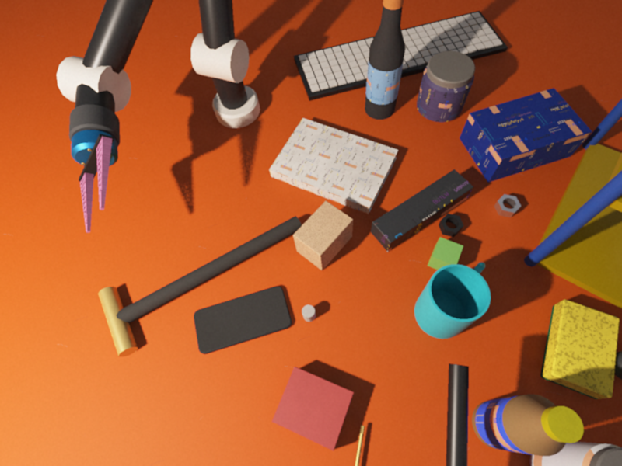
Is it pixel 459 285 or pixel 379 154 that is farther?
pixel 379 154

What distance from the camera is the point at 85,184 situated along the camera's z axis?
546mm

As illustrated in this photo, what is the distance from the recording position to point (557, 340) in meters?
0.516

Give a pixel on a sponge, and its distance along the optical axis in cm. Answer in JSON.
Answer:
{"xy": [581, 349], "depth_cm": 50.7}

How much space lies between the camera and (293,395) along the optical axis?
19.95 inches

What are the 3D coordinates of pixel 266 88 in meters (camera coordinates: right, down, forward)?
(-0.095, -0.307, 0.812)

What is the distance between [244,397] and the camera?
1.774 feet

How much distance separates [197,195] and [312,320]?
31.6 cm

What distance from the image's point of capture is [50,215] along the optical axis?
0.703m

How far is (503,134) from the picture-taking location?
633mm

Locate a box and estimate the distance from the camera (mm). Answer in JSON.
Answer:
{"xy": [421, 210], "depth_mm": 613}

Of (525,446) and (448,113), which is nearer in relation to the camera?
(525,446)

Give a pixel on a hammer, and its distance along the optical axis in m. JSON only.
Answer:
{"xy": [182, 286], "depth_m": 0.597}

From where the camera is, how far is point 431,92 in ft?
2.244

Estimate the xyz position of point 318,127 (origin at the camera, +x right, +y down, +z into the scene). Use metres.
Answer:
(0.014, -0.200, 0.724)

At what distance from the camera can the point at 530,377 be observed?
0.527 meters

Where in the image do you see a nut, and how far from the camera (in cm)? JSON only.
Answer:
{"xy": [453, 220], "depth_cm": 63.4}

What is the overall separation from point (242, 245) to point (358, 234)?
19.5cm

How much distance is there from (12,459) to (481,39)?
1.094 metres

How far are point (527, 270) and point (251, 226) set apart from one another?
1.483ft
